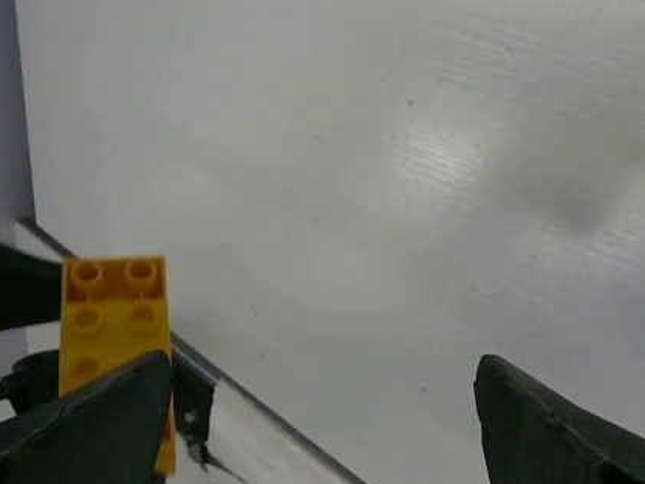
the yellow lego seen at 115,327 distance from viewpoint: 0.184 m
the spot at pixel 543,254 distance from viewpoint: 0.315 m
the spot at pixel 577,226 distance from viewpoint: 0.299 m
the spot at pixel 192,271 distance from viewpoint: 0.546 m
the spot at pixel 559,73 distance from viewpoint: 0.291 m
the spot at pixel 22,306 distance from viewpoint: 0.215 m
